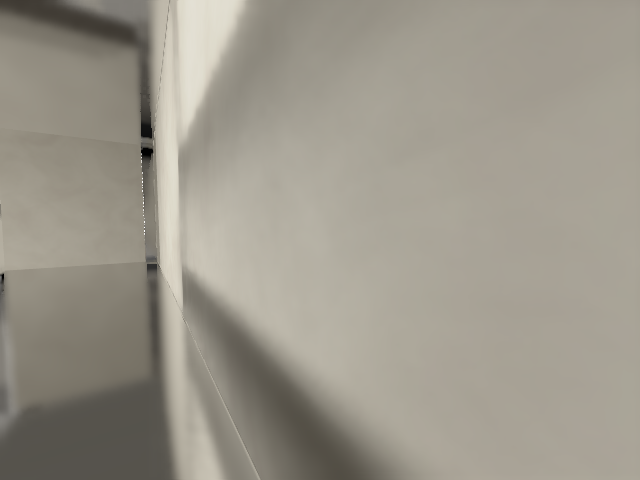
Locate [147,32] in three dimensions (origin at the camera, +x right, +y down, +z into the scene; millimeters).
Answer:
(-259, -312, 424)

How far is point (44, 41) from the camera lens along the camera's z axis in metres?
0.440

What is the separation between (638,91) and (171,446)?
8.99 inches

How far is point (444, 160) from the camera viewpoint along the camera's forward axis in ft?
0.432

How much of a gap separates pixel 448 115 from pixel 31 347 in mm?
392

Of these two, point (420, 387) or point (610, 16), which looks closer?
point (610, 16)

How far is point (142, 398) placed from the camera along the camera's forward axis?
0.599 feet

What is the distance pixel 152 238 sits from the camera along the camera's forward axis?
0.973 meters

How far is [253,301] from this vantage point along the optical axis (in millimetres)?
373

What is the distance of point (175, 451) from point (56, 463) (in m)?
0.053

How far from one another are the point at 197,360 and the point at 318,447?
127mm

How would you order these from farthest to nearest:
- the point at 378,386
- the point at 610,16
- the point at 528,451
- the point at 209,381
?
the point at 209,381
the point at 378,386
the point at 528,451
the point at 610,16

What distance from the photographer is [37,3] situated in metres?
0.367

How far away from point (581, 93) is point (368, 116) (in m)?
0.104

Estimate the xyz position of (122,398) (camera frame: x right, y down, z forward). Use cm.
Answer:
(-12.8, 10.3, 18.3)

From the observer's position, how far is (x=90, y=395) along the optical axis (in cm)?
18.7

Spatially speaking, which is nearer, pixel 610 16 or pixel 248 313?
pixel 610 16

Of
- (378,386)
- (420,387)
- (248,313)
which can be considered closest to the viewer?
(420,387)

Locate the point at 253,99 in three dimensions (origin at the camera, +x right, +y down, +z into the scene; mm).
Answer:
(-82, -173, 347)

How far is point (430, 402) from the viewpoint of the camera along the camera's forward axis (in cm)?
14.3

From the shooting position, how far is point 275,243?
0.304 metres

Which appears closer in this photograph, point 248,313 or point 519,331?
point 519,331
